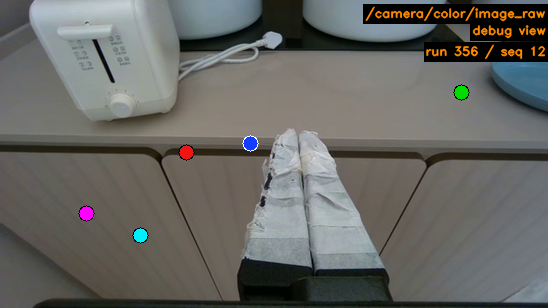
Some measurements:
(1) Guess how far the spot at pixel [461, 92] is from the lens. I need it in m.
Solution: 0.47 m
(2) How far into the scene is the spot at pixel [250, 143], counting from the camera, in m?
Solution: 0.41 m
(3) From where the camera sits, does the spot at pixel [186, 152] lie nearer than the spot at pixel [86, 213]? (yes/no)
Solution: Yes
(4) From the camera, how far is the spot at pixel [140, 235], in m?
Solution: 0.61 m
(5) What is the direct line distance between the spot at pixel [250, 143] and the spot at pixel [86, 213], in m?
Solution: 0.40 m
